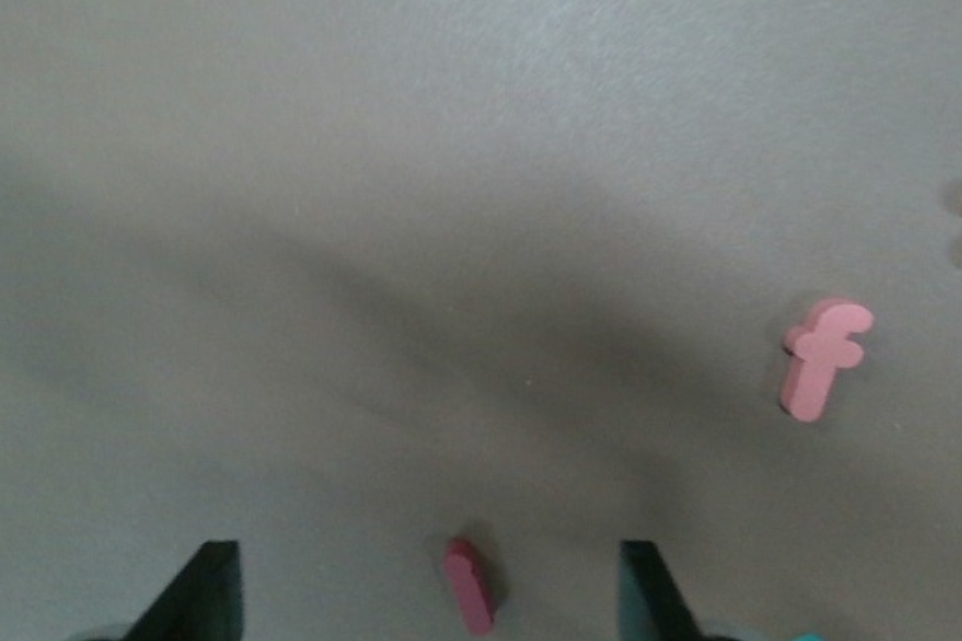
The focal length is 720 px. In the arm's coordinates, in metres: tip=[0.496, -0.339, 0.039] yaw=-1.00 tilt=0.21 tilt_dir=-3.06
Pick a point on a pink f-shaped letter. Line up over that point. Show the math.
Pink f-shaped letter: pixel (818, 346)
Where the gripper would land: (454, 466)
Error right in the picture ≈ 0.095 m
Error up in the picture ≈ 0.040 m
Picture right, in the arm's axes = (cos(yaw), sin(yaw)) = (cos(-1.00), sin(-1.00)) = (0.540, -0.841)
Picture up, in the arm's axes = (-sin(yaw), cos(yaw)) = (0.841, 0.540)
Move = error right × picture right + error up × picture up = 0.095 × (0.540, -0.841) + 0.040 × (0.841, 0.540) = (0.085, -0.058) m
Target = tip + move = (0.496, -0.339) + (0.085, -0.058) = (0.581, -0.397) m
Distance to move = √(0.085² + (-0.058)²) = 0.103 m
Lined up before moving (within 0.02 m)? 0.103 ≥ 0.02, so no
